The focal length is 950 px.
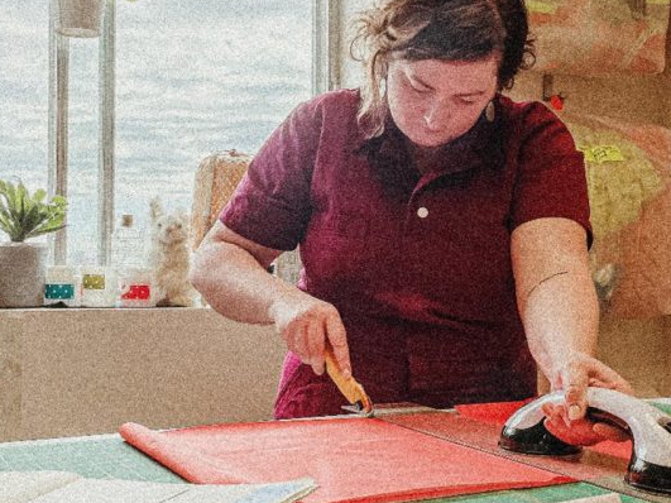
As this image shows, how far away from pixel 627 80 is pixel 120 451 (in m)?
2.38

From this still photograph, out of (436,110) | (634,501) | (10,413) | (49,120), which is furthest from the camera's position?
(49,120)

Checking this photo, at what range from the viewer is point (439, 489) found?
0.81 meters

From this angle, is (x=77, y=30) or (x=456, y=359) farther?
(x=77, y=30)

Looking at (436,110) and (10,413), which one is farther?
(10,413)

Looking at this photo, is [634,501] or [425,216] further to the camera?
[425,216]

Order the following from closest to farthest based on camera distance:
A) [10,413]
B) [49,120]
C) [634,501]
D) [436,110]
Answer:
[634,501] < [436,110] < [10,413] < [49,120]

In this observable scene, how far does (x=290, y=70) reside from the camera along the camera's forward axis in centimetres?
285

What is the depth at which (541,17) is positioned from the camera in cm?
250

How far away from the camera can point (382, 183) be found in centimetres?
143

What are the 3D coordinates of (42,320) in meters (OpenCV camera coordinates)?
(-0.65, 0.15, 2.13)

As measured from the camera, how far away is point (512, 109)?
1.49 meters

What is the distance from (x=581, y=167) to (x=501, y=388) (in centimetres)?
37

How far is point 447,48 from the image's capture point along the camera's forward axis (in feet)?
4.24

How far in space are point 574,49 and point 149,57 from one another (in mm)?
1185

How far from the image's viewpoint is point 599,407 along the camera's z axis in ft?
3.03

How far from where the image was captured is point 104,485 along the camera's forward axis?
2.56ft

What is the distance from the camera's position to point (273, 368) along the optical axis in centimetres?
238

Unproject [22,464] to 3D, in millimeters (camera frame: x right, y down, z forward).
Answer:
(-302, 205, 937)

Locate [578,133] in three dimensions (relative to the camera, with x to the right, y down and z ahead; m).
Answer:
(0.67, -0.33, 2.59)

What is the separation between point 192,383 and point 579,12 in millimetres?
1416

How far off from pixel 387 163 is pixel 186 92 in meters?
1.40

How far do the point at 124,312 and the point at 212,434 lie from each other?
1212 mm
